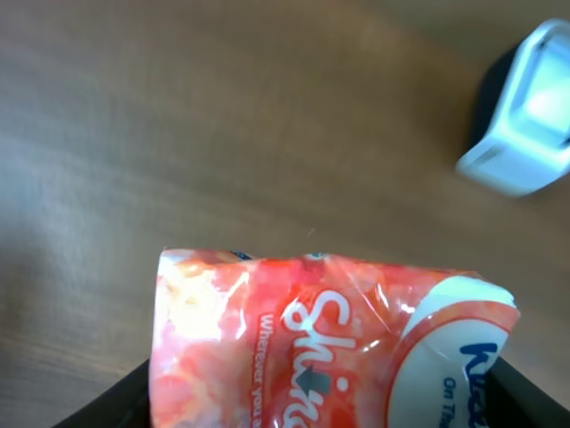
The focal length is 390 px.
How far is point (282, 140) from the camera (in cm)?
32.7
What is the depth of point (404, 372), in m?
0.070
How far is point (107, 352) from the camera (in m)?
0.253
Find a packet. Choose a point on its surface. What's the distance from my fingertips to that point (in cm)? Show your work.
Where the fingertips would meet: pixel (322, 351), depth ≈ 9.5 cm
Packet: pixel (316, 339), depth ≈ 7.0 cm
Ahead = object depth - fingertip depth = 7.0 - 9.5 = -2.5 cm
Right of the fingertips ≈ -0.1 cm
Down from the fingertips ≈ -1.1 cm
Total distance = √(ahead² + right² + down²) = √((-2.5)² + (-0.1)² + (-1.1)²) = 2.7 cm
